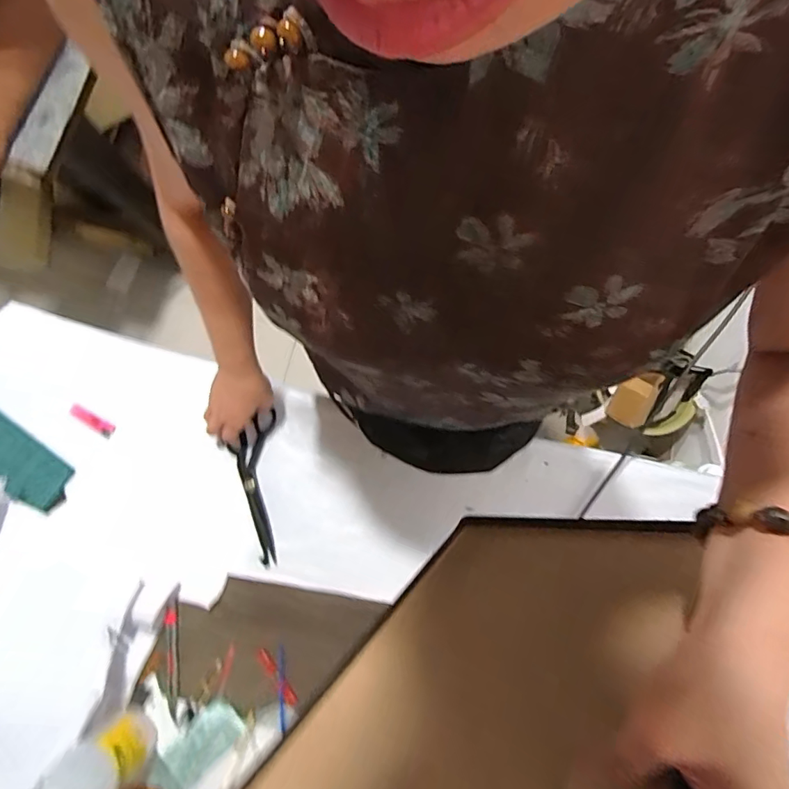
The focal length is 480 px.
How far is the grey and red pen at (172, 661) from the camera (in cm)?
68.5
